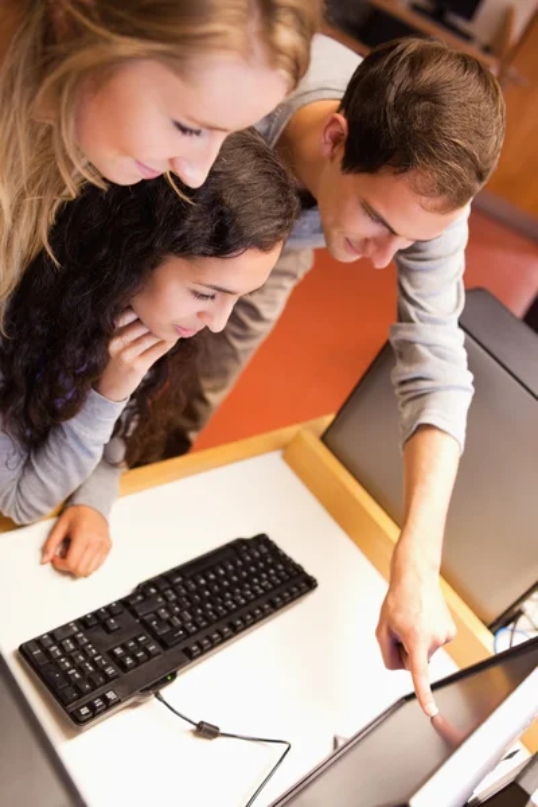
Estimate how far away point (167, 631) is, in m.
0.784
